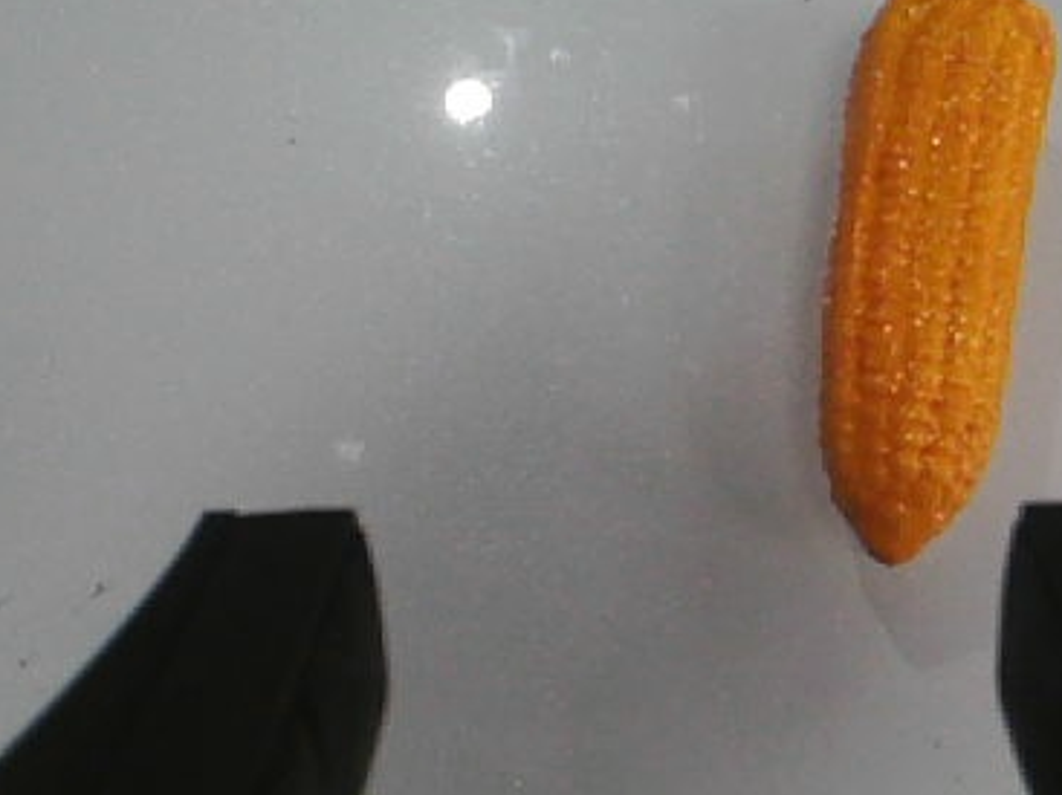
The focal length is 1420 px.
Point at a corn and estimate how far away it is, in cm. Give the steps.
Location: (959, 59)
Endpoints: (833, 251), (1019, 280)
Apparent size = √((1019 − 833)² + (280 − 251)²) = 188 px
Actual size ≈ 4.0 cm
Distance from the camera = focal length × actual size / apparent size = 1420 × 4.0 / 188 = 30.2 cm
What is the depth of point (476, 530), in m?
0.323
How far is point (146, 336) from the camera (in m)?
0.349
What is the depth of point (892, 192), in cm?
31.0
